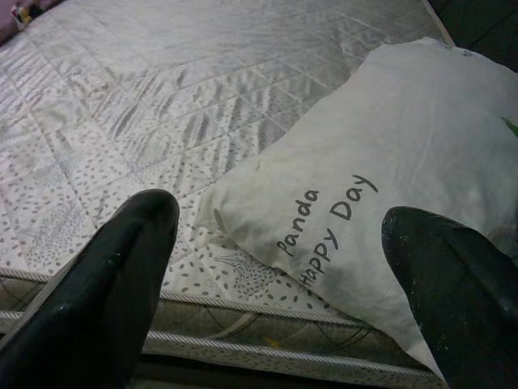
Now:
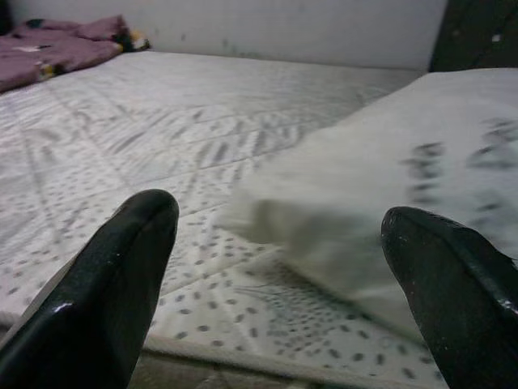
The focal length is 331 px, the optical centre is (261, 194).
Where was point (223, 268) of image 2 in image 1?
[207, 243]
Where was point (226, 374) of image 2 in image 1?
[210, 309]
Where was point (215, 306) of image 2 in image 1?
[203, 270]
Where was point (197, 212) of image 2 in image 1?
[187, 196]
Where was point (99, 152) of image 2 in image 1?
[104, 135]
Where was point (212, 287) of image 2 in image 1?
[201, 257]
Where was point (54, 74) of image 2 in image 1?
[31, 17]
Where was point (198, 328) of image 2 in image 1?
[194, 285]
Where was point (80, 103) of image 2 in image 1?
[71, 66]
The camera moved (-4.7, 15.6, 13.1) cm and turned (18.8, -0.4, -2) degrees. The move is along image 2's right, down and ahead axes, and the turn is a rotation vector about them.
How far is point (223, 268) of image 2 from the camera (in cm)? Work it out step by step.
Same point in image 1: (207, 243)
Lens distortion: small
Corrected for the turn = (207, 243) rotated by (-18.8, 0.4, 2) degrees = (200, 362)
Parallax in y = 362 - 268 = 94 px
Pixels from centre = 362 - 194 = 168 px
Depth = (focal length * move down - pixels from centre * move ahead) / parallax = (331 * 15.6 - 168 * 13.1) / 94 = (5163.6 - 2200.8) / 94 = 2962.8 / 94 = 31.5 cm
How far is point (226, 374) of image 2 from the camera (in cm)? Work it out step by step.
Same point in image 1: (210, 309)
Lens distortion: small
Corrected for the turn = (210, 309) rotated by (-18.8, 0.4, 2) degrees = (196, 450)
Parallax in y = 450 - 374 = 76 px
Pixels from centre = 450 - 194 = 256 px
Depth = (focal length * move down - pixels from centre * move ahead) / parallax = (331 * 15.6 - 256 * 13.1) / 76 = (5163.6 - 3353.6) / 76 = 1810 / 76 = 23.8 cm
